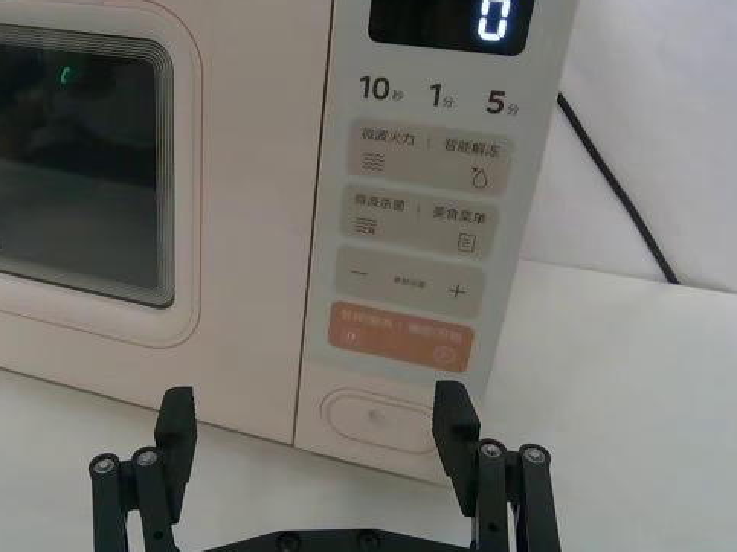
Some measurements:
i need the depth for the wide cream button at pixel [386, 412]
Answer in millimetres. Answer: 271 mm
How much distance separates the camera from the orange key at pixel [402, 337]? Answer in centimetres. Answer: 25.5 cm
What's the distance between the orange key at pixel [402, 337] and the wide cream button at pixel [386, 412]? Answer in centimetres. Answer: 4.1 cm
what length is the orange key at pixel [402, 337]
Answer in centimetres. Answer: 5.9 cm
